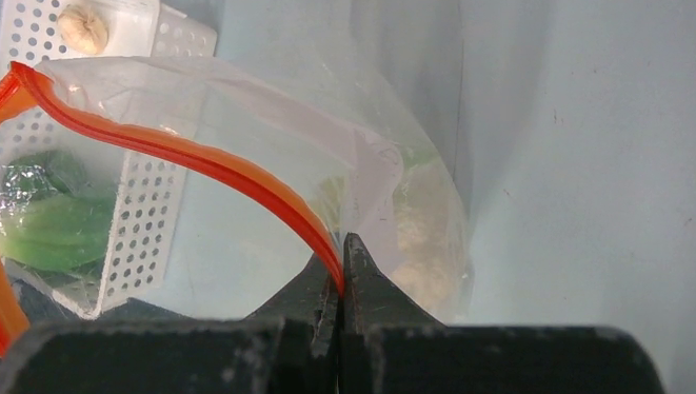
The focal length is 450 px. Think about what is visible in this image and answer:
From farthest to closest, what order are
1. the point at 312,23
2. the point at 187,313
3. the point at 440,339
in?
the point at 187,313 → the point at 312,23 → the point at 440,339

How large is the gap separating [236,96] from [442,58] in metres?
0.192

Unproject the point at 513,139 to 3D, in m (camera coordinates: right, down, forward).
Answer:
(0.119, -0.041, 0.327)

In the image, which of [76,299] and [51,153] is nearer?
[76,299]

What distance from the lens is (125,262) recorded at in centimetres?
41.0

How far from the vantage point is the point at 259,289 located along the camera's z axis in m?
0.426

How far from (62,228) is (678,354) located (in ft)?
1.638

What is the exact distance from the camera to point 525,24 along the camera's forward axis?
319 millimetres

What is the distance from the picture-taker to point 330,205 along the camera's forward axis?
0.373 metres

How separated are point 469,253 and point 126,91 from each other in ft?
1.126

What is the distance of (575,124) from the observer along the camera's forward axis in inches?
12.19

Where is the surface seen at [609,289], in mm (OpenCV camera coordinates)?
(177, 62, 307)

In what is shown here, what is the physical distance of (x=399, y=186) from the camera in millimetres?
349

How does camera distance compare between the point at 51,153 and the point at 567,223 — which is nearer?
the point at 567,223

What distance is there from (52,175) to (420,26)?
1.269 feet

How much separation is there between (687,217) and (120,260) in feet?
1.432

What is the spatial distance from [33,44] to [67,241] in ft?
0.714

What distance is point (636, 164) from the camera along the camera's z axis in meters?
0.296

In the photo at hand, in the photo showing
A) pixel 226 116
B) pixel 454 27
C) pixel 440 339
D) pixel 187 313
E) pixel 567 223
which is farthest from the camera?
pixel 187 313

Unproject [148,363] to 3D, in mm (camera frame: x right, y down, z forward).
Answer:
(-15, 12, 33)

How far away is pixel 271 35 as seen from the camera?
1.330 ft

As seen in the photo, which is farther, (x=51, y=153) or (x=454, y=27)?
(x=51, y=153)

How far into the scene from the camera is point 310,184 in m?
0.384
